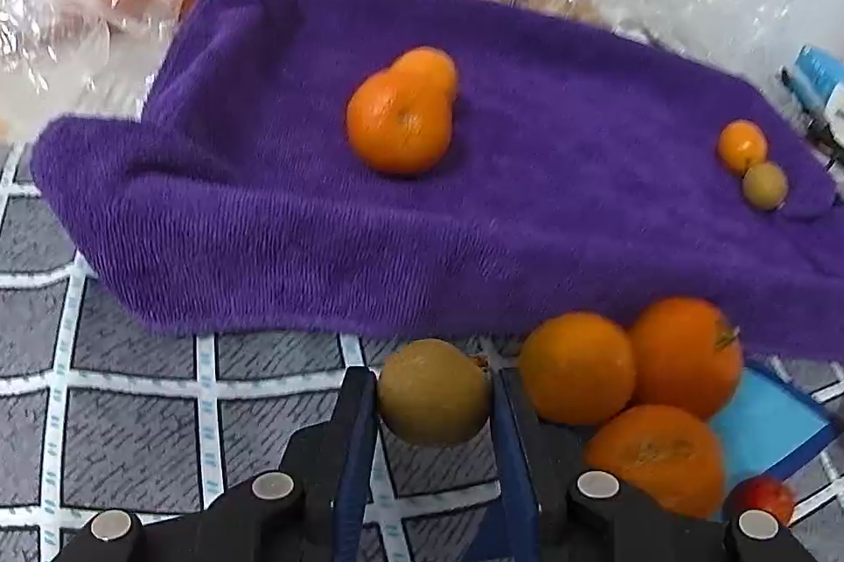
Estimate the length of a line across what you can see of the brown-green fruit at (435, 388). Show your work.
Physical size ≈ 2.4 cm
Edges: (435, 339), (435, 447)
Apparent size = 447 − 339 = 108 px
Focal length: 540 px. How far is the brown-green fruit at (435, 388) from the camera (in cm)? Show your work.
Depth = focal length × physical size / apparent size = 540 × 2.4 / 108 = 12.0 cm
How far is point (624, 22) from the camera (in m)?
0.333
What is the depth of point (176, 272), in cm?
13.1
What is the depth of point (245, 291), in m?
0.139
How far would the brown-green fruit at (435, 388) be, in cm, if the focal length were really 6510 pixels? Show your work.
Depth = focal length × physical size / apparent size = 6510 × 2.4 / 108 = 144.7 cm
